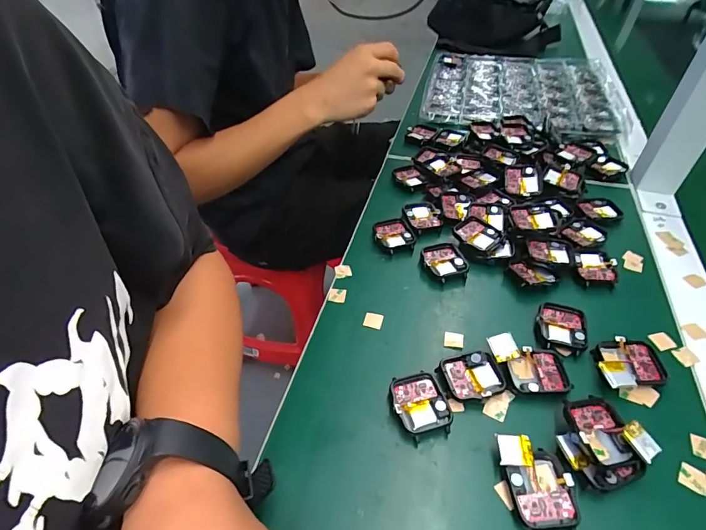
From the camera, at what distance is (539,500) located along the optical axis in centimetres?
24.8

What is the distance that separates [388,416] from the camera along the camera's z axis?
298 mm

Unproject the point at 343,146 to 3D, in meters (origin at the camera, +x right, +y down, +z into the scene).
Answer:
(-0.019, -0.228, 0.781)

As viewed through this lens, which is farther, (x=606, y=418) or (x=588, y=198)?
(x=588, y=198)

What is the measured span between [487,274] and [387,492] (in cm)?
21.9

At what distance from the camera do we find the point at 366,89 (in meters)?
0.531

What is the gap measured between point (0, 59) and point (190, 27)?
1.070 feet

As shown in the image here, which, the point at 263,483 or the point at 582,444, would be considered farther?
the point at 582,444

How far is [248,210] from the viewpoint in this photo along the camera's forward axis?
2.213 feet

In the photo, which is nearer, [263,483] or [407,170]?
[263,483]

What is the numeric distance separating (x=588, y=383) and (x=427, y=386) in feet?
0.415

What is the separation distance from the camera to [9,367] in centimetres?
15.1

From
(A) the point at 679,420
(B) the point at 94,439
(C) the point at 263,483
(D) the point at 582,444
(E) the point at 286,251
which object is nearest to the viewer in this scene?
(B) the point at 94,439

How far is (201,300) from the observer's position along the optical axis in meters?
0.290

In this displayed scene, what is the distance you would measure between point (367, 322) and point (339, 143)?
514 millimetres

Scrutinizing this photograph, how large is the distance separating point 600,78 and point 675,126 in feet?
0.919

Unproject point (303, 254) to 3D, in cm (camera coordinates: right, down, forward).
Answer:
(-8.5, -1.8, 70.5)

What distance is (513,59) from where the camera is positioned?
2.385 feet

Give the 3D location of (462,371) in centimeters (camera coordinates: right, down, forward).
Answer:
(8.4, 8.2, 31.3)

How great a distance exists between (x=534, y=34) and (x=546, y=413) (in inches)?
31.25

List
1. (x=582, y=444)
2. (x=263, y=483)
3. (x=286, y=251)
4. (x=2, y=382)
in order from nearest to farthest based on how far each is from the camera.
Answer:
(x=2, y=382), (x=263, y=483), (x=582, y=444), (x=286, y=251)

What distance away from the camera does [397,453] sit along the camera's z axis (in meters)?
0.279

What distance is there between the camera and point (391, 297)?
374mm
